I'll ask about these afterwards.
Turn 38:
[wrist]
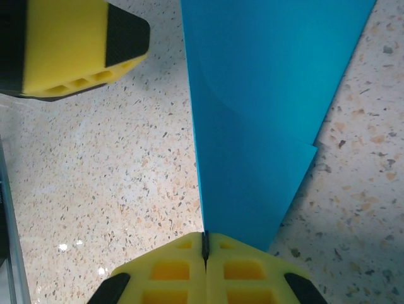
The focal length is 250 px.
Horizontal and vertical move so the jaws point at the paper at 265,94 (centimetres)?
Right: 2.8 centimeters / up: 4.5 centimeters.
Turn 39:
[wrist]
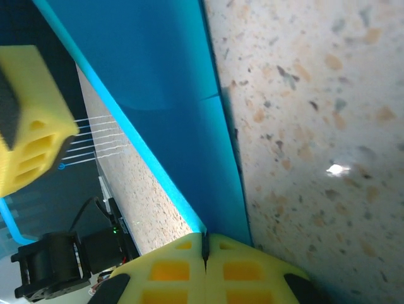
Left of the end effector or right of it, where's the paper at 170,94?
Left.
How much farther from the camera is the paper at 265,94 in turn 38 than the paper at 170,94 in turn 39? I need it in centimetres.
3.7 centimeters.
